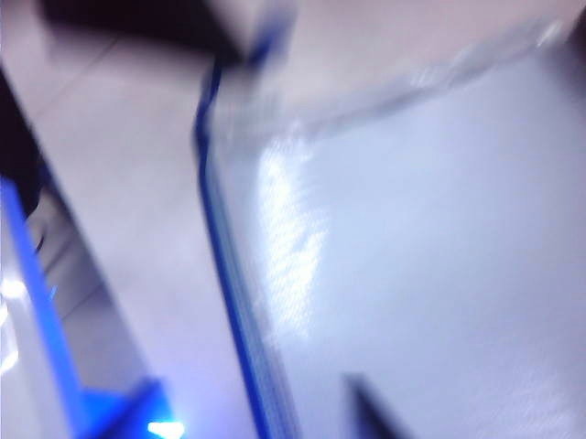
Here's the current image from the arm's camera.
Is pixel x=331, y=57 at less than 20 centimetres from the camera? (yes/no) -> No
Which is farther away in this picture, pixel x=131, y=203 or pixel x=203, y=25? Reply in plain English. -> Depth comparison of pixel x=131, y=203 and pixel x=203, y=25: the farther is pixel x=131, y=203.
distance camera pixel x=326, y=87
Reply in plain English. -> From where the picture was taken, pixel x=326, y=87 is about 29.5 centimetres away.
